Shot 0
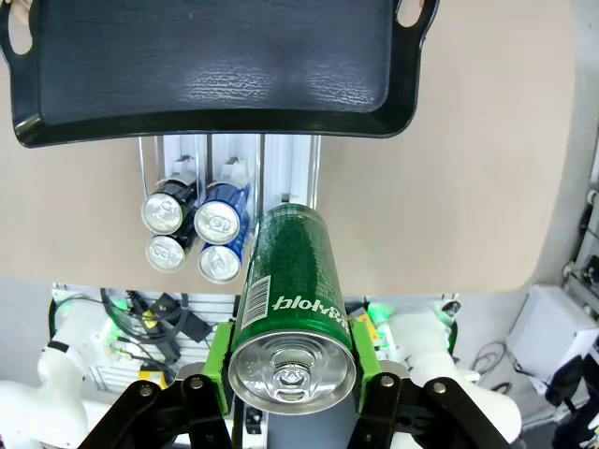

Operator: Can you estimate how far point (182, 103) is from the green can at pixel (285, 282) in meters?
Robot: 0.228
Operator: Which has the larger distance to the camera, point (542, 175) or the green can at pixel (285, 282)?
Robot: point (542, 175)
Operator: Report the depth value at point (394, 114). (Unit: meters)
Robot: 0.283
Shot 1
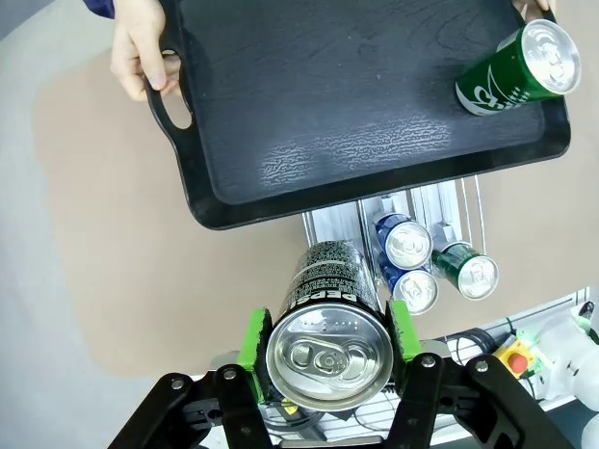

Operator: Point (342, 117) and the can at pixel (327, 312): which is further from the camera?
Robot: point (342, 117)
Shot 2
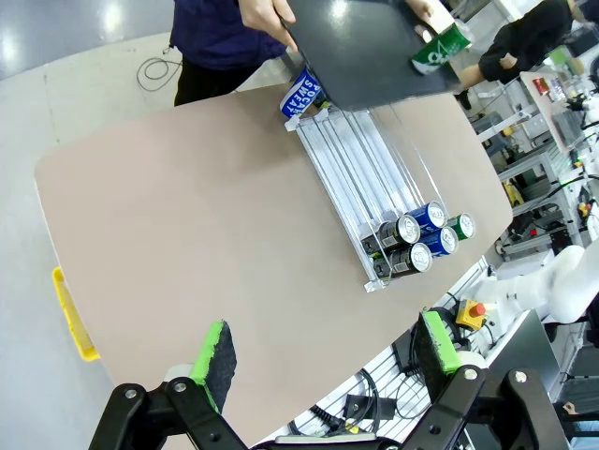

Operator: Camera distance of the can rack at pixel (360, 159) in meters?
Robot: 0.729
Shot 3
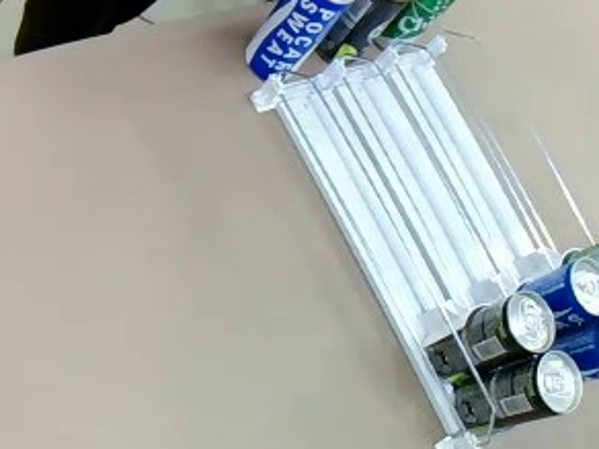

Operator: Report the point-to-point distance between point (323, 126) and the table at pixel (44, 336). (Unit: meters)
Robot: 0.329
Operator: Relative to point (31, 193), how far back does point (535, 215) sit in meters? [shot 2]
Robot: 1.156
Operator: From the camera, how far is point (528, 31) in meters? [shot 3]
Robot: 0.943
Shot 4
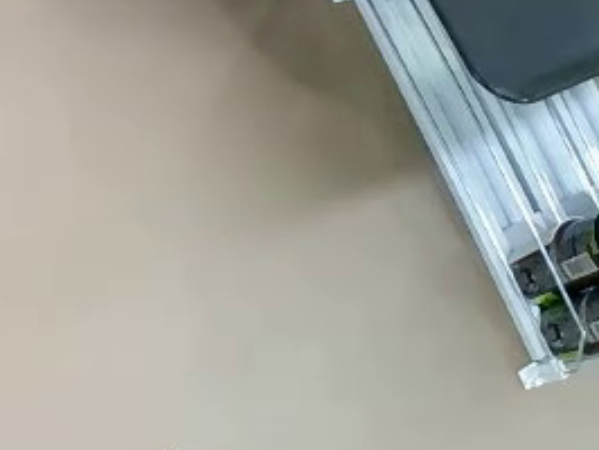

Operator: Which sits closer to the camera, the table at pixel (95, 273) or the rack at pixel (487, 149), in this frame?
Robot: table
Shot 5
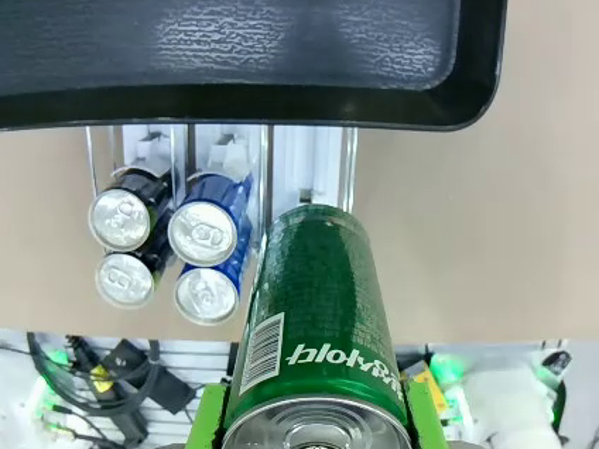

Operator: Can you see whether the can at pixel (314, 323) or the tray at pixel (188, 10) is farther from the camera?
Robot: tray
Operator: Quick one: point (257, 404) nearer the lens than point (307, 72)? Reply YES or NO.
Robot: YES
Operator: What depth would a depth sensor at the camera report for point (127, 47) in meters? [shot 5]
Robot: 0.292
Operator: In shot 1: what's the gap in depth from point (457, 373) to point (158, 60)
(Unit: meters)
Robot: 0.179
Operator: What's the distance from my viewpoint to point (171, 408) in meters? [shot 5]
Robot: 0.789
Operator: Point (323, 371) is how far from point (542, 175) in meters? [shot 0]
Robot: 0.608
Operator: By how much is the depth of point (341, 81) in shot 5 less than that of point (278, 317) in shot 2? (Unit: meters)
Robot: 0.265
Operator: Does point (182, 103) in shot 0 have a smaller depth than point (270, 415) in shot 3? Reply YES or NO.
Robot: YES
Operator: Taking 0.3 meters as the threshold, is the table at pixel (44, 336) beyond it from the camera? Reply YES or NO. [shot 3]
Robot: YES
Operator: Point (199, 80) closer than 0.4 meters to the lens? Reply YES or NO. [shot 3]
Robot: NO
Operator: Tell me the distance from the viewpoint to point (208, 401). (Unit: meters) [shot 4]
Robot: 0.547
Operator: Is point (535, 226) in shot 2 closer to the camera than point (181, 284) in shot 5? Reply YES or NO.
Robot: NO
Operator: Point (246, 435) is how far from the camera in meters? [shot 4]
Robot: 0.550
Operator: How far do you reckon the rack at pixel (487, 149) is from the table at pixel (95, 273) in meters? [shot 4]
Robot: 0.343
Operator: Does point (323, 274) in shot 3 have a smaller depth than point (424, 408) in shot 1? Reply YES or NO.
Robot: NO
